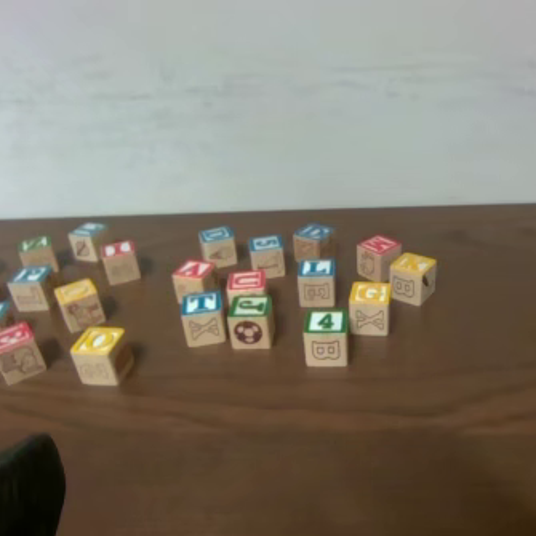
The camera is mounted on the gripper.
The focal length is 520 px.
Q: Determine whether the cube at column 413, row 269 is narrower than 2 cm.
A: no
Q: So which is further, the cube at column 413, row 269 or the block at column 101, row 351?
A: the cube
